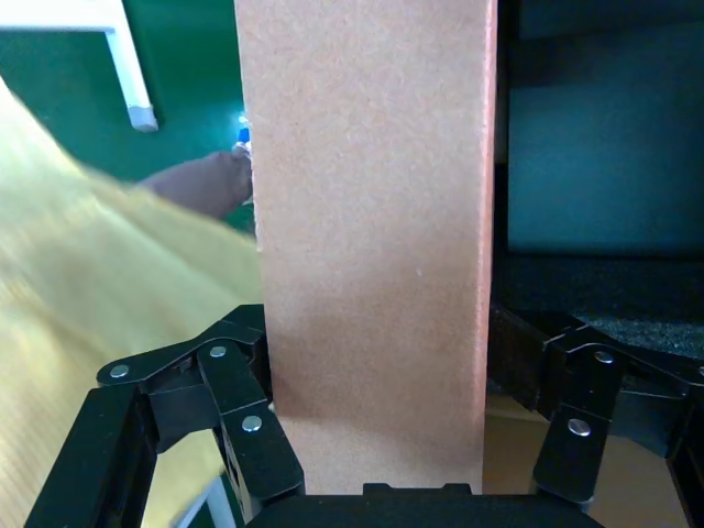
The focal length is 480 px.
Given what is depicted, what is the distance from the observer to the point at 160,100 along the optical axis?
0.948m

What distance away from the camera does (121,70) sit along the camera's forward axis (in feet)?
3.036

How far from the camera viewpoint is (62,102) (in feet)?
3.370

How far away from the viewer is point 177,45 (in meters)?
0.874

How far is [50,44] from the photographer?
961 mm

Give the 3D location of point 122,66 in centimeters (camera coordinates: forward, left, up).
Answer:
(92.0, 44.2, 38.0)

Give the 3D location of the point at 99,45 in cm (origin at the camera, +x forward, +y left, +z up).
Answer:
(92.8, 49.1, 42.4)

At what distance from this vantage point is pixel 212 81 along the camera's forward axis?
89.1 cm

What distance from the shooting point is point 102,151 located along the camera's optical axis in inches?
41.97

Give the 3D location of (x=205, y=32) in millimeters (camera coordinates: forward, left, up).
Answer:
(844, 259, 408)

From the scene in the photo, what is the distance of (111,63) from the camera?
0.941 m

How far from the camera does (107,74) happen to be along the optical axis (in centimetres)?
95.5
